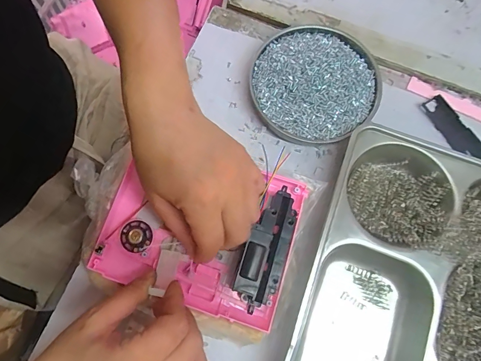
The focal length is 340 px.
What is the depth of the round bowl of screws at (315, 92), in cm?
37.0
